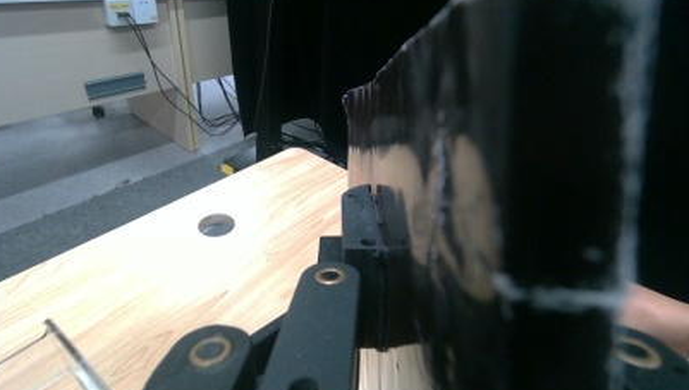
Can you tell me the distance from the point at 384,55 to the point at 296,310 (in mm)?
1504

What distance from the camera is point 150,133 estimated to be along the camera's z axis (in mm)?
1876

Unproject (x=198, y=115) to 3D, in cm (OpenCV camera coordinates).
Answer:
(-68.8, -37.2, 174.9)

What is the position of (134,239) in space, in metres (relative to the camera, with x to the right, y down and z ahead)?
(-0.272, 0.058, 0.479)

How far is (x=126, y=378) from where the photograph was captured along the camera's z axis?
33.8 cm

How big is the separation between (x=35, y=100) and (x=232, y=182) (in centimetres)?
107.6

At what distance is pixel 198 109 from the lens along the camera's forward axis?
1.737 m

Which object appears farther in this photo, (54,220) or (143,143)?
(143,143)

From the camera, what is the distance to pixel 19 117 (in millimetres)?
1200

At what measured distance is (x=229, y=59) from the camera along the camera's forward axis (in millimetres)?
1732

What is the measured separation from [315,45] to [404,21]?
1.402ft

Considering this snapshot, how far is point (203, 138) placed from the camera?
72.63 inches

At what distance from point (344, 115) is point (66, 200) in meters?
1.155

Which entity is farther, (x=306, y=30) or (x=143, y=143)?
(x=143, y=143)

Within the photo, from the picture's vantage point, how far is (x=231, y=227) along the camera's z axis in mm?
516

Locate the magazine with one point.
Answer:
(493, 203)

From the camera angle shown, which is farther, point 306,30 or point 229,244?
point 306,30

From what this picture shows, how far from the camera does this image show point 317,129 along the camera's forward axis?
193.9cm
